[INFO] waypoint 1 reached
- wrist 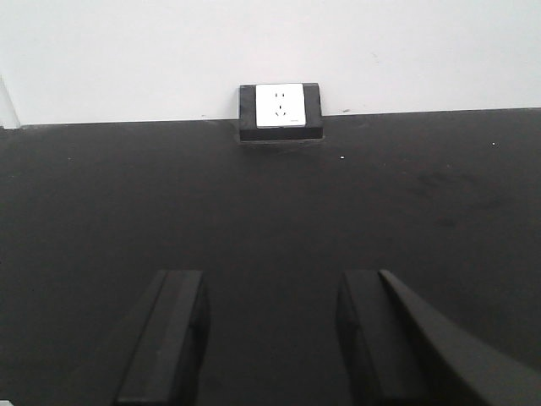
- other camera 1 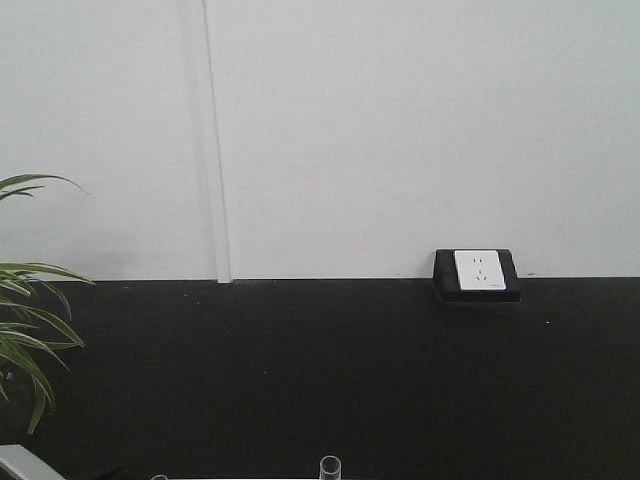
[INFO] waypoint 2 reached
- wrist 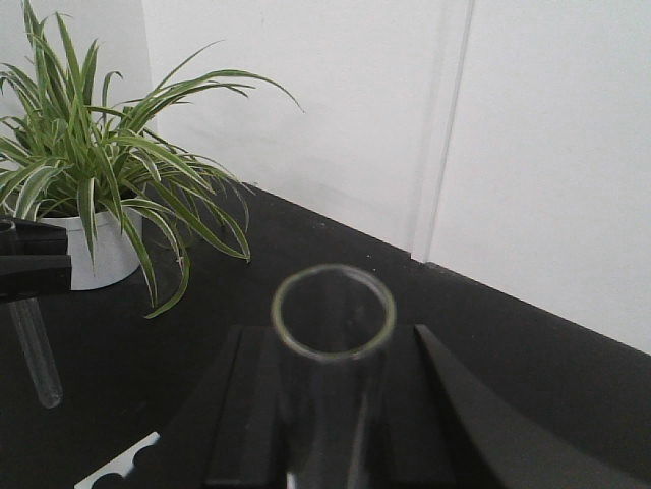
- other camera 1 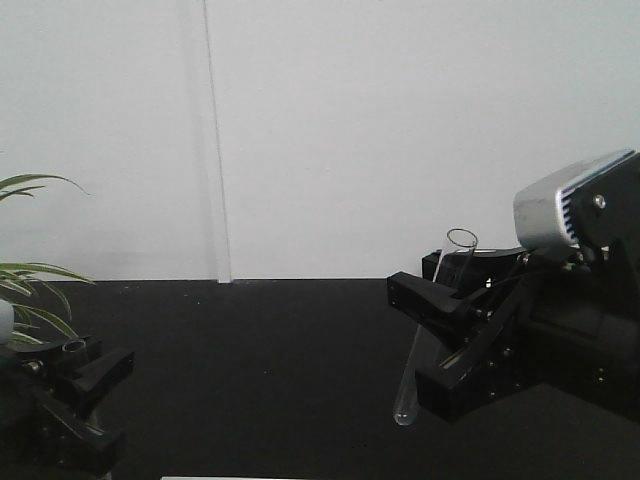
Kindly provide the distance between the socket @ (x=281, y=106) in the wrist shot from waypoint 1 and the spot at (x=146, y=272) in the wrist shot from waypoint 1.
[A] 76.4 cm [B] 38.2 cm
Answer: B
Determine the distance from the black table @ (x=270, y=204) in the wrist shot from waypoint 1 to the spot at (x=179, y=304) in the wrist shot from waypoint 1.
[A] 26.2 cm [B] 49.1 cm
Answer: B
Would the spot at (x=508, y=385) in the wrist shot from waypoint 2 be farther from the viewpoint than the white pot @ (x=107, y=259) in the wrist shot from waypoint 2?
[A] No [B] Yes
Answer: A
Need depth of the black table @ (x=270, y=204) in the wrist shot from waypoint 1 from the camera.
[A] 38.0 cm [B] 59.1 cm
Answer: B
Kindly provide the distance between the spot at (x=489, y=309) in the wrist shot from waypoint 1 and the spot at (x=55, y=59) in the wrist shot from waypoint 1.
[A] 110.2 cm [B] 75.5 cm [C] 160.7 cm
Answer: B
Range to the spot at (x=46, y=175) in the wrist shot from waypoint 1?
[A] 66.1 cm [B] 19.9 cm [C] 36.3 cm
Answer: A
